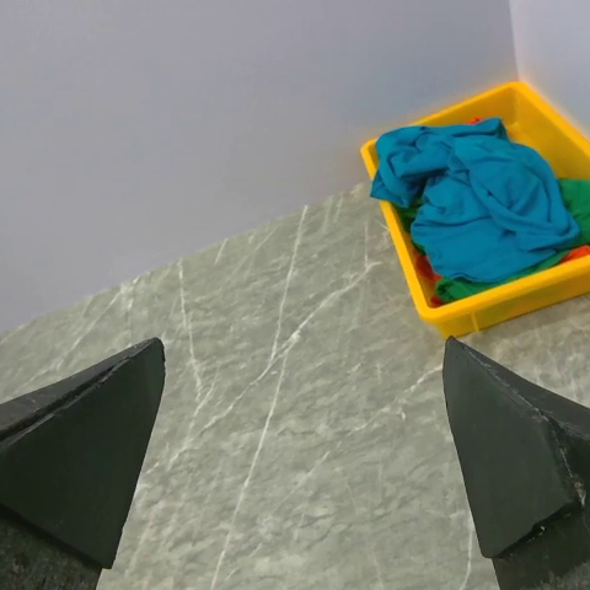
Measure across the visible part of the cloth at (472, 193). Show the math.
Actual span ~ 16.5 cm
Endpoints: (411, 222), (544, 160)
Apparent span = sqrt((544 - 411)**2 + (222 - 160)**2) = 147 px
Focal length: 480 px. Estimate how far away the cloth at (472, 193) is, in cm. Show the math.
Distance = focal length * actual span / apparent span = 480 * 16.5 / 147 = 53.9 cm
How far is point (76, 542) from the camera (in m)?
0.097
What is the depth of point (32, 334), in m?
0.872
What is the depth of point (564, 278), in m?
0.452
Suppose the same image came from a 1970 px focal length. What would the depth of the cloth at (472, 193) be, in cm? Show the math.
Distance = focal length * actual span / apparent span = 1970 * 16.5 / 147 = 221.1 cm
